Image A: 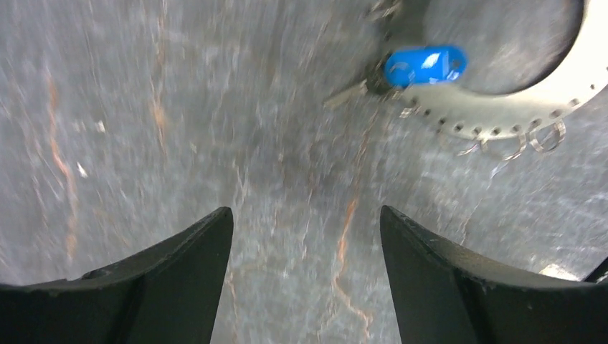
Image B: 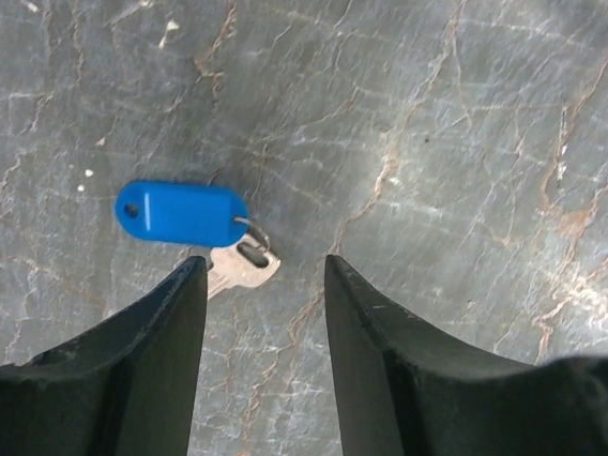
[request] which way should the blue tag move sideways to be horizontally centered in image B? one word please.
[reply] right
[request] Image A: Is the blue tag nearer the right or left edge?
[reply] right
